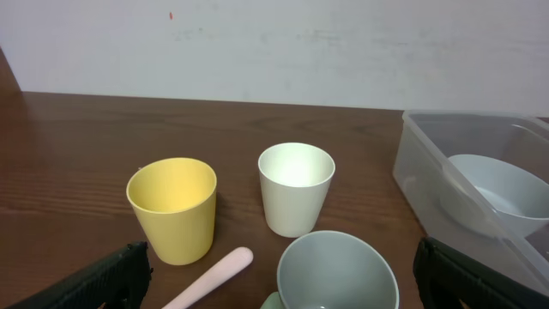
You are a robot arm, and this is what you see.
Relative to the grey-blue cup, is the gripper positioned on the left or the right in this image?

left

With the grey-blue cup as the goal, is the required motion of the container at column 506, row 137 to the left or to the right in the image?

left

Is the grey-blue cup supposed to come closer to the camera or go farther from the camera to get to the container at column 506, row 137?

farther

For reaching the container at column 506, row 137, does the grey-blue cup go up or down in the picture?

up

